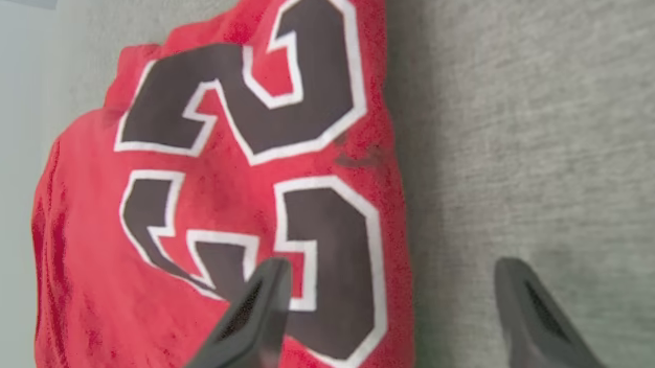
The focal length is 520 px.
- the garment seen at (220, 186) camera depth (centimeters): 13.4
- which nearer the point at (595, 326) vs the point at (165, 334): point at (595, 326)
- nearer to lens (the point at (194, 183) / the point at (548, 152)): point at (548, 152)
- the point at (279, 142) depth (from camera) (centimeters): 12.3
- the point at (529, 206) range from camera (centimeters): 10.2
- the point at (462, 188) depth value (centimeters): 11.6
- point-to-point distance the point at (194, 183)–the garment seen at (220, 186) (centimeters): 0.7
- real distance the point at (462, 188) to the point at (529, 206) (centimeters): 1.8
